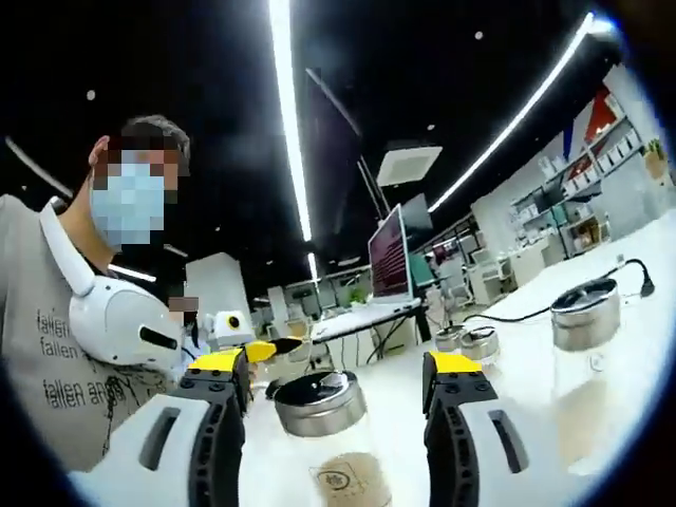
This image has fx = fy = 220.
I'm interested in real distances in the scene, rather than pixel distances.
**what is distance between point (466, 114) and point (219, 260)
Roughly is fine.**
Measured point to point, point (466, 114) and point (219, 260) are 17ft apart.

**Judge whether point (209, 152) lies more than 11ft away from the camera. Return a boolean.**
False

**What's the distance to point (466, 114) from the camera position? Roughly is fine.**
In this image, the depth of point (466, 114) is roughly 7ft.

